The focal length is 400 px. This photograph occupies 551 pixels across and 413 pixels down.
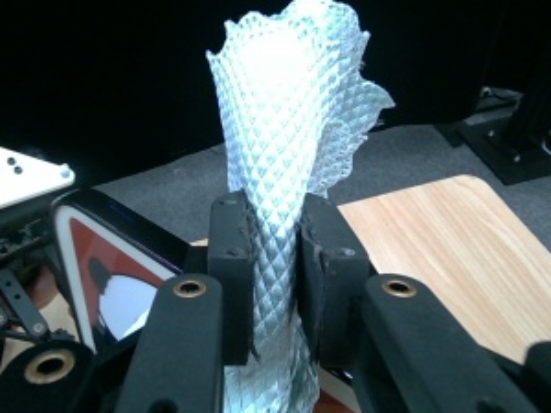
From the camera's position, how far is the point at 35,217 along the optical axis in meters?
0.235

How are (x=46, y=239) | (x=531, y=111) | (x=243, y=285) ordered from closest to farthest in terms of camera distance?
(x=243, y=285) < (x=46, y=239) < (x=531, y=111)

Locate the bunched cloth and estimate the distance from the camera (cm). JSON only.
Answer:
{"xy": [291, 123], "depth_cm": 9.5}

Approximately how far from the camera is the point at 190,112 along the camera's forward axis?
1.175m

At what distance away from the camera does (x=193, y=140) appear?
1.255 metres

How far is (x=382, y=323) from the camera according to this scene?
0.213 ft

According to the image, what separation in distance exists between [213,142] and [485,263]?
96.9 centimetres

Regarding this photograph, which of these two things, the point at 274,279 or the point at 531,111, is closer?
the point at 274,279

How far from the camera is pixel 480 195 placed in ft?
1.670

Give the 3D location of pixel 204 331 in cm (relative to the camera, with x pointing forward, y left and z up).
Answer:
(6.0, 1.1, -1.9)

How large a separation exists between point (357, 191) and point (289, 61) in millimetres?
1280

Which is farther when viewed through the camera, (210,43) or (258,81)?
(210,43)

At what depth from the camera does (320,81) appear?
3.92 inches

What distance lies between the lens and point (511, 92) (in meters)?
1.533

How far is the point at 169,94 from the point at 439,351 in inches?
45.44

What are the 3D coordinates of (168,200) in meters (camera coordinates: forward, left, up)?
(1.299, 0.357, 0.018)

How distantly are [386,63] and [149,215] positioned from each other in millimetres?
839

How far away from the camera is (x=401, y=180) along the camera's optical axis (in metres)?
1.370
